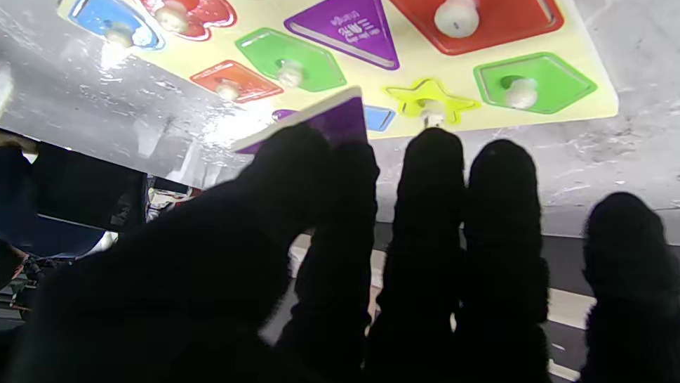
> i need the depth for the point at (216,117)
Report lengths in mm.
approximately 320mm
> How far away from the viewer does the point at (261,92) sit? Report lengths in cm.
approximately 24.4cm
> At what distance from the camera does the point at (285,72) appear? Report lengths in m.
approximately 0.207m
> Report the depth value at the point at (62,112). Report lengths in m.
approximately 0.436m
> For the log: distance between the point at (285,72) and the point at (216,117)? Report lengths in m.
approximately 0.133m
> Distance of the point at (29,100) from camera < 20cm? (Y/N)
N
